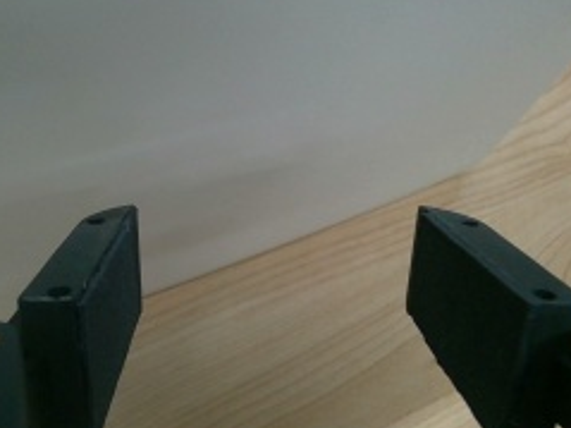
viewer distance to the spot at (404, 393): 20cm
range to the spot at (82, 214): 12cm
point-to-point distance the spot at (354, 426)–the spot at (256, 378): 4cm
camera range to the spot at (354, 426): 19cm
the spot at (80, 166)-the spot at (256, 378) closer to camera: The spot at (80, 166)
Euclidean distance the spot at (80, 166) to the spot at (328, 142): 8cm
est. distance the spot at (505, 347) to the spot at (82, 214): 9cm
